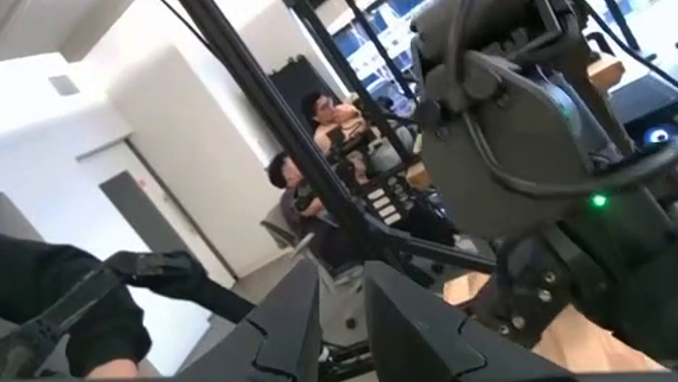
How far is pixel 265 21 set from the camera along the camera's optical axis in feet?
13.608

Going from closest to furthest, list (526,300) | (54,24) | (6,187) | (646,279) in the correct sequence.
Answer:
(646,279) → (526,300) → (6,187) → (54,24)

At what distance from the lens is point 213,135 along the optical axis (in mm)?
4573

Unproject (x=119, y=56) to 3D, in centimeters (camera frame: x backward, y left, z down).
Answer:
(-448.3, 224.0, -136.9)

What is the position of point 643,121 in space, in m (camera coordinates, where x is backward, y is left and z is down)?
(-1.780, -1.143, -0.258)

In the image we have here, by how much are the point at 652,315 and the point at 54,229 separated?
14.048 ft

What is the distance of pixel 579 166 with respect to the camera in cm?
18.1

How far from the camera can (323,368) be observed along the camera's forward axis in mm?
867

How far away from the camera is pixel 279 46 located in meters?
4.186

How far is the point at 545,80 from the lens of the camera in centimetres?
21.3

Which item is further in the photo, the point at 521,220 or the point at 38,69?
the point at 38,69

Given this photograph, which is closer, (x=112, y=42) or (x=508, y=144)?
(x=508, y=144)

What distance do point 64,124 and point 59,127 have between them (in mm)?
71

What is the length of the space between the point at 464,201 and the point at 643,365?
47.6cm

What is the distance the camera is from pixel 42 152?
12.652 feet

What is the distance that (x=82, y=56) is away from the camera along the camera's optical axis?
14.650 feet

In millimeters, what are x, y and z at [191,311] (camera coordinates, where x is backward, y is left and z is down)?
(-4374, 1463, 1191)

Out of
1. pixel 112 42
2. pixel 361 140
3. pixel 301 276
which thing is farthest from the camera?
pixel 112 42

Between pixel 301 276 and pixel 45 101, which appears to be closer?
pixel 301 276

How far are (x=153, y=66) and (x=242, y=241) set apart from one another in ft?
6.638

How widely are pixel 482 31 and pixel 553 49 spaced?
0.035 m

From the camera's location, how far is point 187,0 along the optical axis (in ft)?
2.083

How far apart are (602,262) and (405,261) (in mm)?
518
